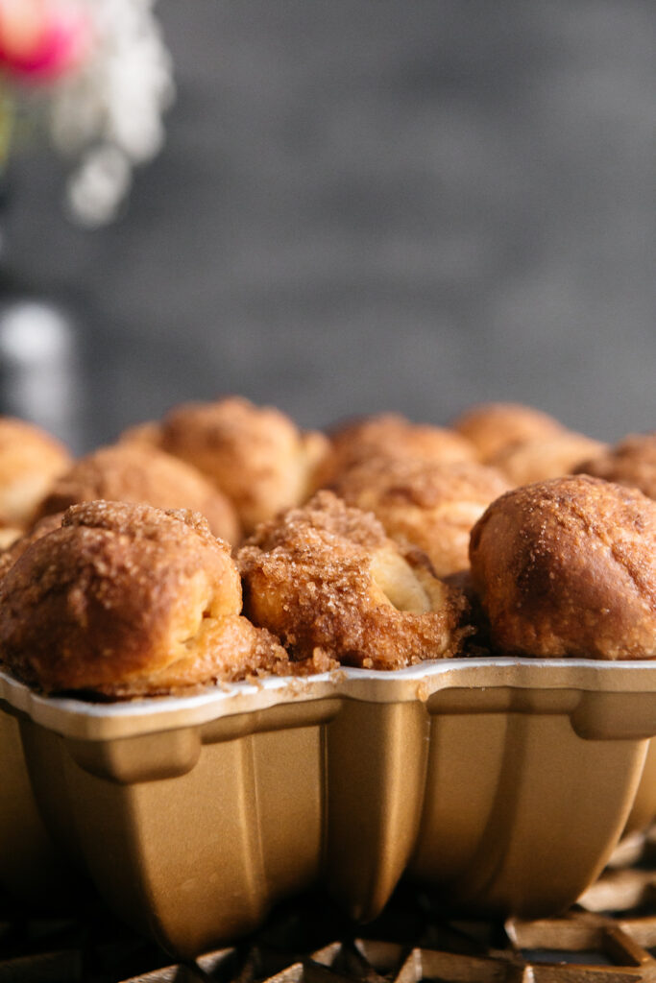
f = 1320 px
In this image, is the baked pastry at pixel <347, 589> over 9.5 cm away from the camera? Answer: yep
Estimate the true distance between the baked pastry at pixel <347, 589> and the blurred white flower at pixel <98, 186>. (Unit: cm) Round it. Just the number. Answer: 29
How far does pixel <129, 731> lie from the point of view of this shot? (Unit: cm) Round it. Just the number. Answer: 21
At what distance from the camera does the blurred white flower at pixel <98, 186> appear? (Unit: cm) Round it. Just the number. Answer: 48
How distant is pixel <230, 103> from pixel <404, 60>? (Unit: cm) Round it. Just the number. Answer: 7
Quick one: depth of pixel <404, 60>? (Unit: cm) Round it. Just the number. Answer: 53
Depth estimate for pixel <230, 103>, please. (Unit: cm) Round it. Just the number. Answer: 54
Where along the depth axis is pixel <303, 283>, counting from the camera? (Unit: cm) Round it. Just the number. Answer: 57
